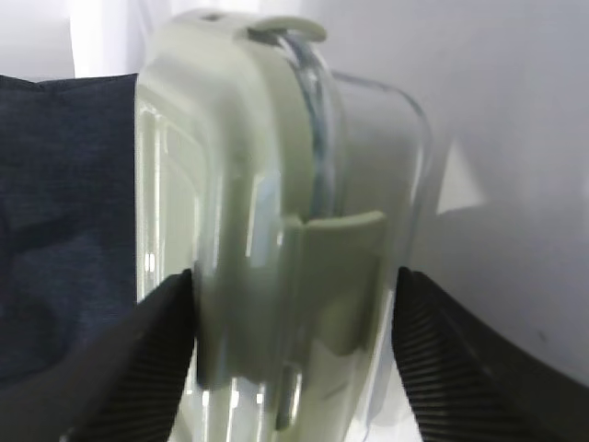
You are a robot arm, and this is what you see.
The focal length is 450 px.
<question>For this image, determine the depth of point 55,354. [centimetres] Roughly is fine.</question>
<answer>31</answer>
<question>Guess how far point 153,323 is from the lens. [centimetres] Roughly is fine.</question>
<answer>9</answer>
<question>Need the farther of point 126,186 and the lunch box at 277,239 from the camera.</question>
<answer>point 126,186</answer>
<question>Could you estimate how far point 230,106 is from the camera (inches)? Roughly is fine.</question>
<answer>4</answer>
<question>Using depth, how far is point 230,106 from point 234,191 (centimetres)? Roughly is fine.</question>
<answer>2</answer>
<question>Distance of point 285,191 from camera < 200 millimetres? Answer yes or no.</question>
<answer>yes</answer>
